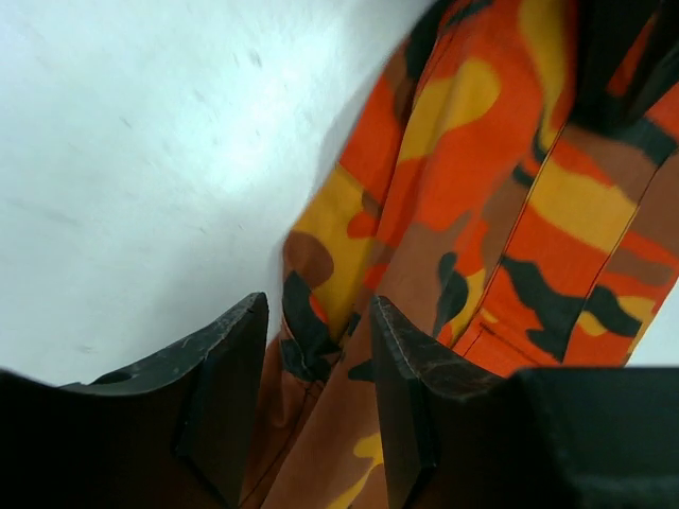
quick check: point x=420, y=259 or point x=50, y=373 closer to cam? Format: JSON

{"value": "point x=420, y=259"}

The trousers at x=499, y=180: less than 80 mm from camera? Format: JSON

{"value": false}

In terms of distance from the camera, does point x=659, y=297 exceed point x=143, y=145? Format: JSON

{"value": true}

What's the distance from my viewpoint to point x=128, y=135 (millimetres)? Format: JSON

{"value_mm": 199}

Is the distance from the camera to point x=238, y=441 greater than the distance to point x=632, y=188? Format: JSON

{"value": false}

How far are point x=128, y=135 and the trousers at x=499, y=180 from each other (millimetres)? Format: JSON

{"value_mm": 176}

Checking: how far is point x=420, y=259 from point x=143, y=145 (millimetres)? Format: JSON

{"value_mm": 142}

